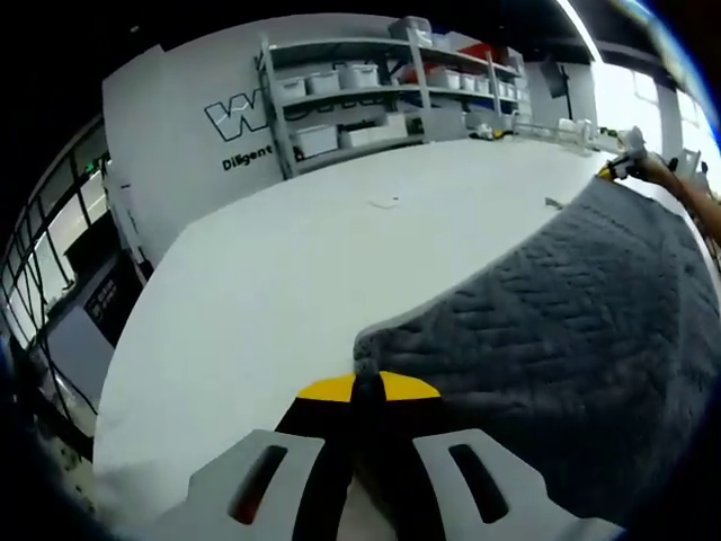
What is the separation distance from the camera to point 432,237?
0.24m

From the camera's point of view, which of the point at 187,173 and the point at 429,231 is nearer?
the point at 429,231

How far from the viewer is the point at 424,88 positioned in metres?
1.88

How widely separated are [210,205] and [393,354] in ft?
8.21

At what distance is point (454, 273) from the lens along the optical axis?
0.614ft

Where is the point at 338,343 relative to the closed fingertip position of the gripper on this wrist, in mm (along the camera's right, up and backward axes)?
(-15, 3, -27)

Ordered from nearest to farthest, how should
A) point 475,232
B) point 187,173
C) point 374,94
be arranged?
point 475,232 < point 187,173 < point 374,94

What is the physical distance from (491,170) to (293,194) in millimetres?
482

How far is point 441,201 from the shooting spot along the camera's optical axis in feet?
1.08

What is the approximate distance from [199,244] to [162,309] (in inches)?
9.77

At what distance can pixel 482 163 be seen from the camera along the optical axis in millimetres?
513

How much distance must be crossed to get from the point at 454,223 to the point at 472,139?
46.41 inches

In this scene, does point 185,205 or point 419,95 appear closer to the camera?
point 185,205

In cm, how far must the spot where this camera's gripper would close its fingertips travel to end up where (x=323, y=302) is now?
7.7

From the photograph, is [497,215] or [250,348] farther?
[497,215]

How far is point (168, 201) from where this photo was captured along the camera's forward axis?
5.398ft

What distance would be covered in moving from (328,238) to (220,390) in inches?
8.36

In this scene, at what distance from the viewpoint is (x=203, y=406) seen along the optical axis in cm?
11.7

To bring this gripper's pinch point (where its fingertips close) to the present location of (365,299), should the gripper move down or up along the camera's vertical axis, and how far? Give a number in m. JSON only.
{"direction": "up", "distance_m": 0.028}

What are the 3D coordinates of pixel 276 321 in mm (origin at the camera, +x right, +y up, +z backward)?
(-72, -42, -182)

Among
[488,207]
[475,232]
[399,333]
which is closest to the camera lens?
[399,333]

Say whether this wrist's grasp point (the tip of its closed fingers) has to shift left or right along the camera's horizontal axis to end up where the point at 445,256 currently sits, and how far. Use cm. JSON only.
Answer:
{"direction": "right", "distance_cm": 7.6}

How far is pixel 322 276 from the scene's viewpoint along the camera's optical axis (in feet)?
0.73

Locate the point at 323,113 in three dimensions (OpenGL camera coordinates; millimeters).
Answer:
(-449, 1694, -2157)

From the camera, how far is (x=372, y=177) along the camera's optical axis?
534 mm

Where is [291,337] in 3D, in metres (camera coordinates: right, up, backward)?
(-0.054, -0.049, -0.164)

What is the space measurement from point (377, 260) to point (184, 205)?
243.7 cm
